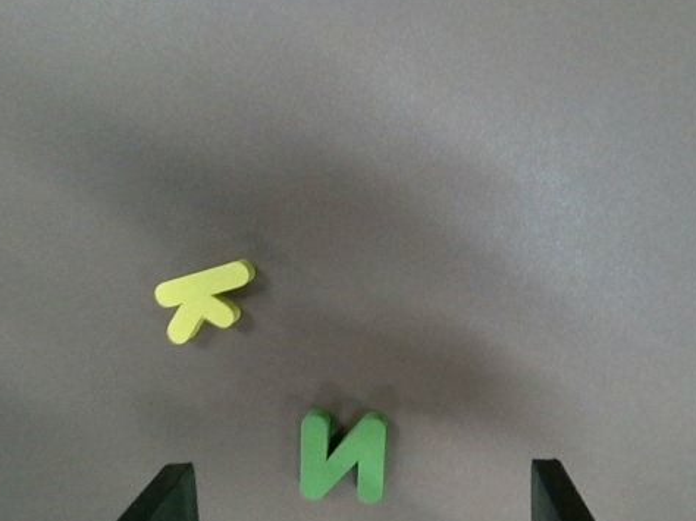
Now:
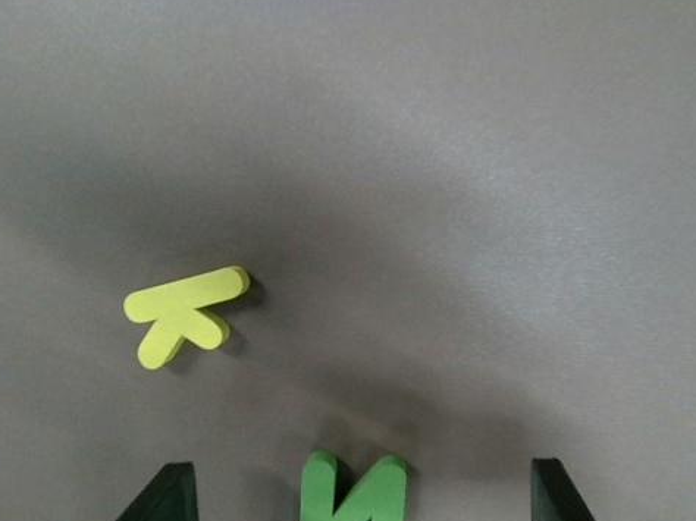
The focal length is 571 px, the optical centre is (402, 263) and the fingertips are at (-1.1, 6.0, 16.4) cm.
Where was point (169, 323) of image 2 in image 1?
[191, 307]
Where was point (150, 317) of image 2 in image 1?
[176, 302]
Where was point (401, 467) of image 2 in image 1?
[382, 423]
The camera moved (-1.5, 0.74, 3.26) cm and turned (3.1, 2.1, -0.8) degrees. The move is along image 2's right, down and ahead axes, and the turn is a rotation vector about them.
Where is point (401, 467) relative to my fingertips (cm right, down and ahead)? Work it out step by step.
Same point in image 1: (382, 423)
Lens distortion: small
Corrected for the turn = (382, 423) rotated by (-3.1, -2.1, 0.8) degrees = (358, 457)
Shift in x = 358 - 401 = -43 px
Pixels from centre = 358 - 402 = -44 px
Depth = (focal length × move right - pixels from centre × move ahead) / shift = (571 × (-1.5) - (-44) × 3.26) / (-43) = (-856.5 - (-143.44)) / (-43) = -713.06 / (-43) = 16.6 cm
Right of the camera = (x - centre x) × depth / focal length = (401 - 402) × 16.6 / 571 = 0.0 cm
Down from the camera = (y - centre y) × depth / focal length = (467 - 263) × 16.6 / 571 = 5.9 cm
Offset = (right, down, depth) - fingertips = (0.0, 5.9, 16.6) - (-1.1, 6.0, 16.4) = (1.1, -0.1, 0.2) cm
Between the fingers? yes
